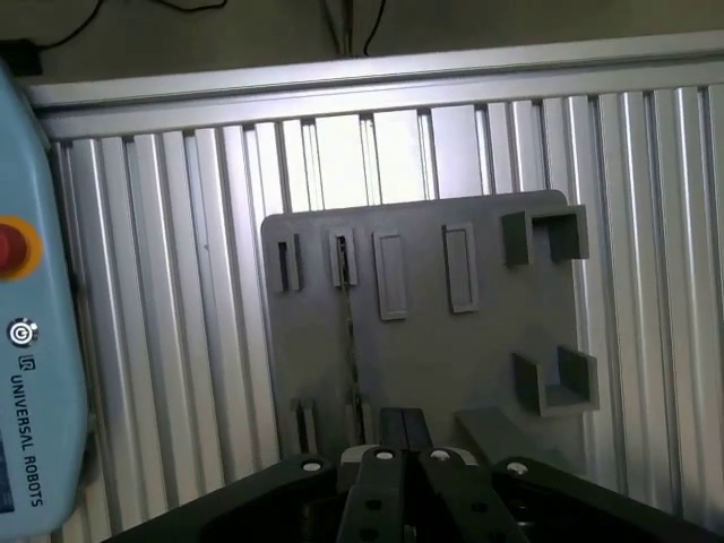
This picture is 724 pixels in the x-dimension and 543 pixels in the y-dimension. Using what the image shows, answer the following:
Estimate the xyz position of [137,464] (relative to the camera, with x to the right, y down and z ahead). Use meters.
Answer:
(-0.153, 0.128, 0.301)

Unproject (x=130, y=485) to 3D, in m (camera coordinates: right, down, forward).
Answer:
(-0.157, 0.143, 0.301)

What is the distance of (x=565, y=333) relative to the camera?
306 mm

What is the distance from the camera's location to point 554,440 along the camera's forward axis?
12.15 inches

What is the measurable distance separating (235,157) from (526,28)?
1092mm

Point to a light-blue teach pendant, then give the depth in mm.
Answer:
[34, 339], 256 mm

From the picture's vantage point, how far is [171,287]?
0.982 ft

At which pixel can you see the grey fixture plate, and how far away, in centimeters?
(453, 362), 30.1 centimeters

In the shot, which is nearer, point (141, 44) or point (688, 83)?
point (688, 83)

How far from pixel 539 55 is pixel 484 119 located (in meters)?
0.055

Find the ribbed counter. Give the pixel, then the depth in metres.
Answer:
[170, 283], 0.299 metres

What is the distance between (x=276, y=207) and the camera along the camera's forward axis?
0.983ft

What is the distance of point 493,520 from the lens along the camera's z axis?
0.252ft

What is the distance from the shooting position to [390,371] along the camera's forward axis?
300 millimetres

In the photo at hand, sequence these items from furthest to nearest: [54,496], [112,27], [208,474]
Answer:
1. [112,27]
2. [208,474]
3. [54,496]

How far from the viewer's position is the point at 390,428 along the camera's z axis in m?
0.126

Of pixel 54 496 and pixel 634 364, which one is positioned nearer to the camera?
pixel 54 496

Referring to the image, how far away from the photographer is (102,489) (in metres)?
0.299

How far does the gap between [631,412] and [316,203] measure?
269mm
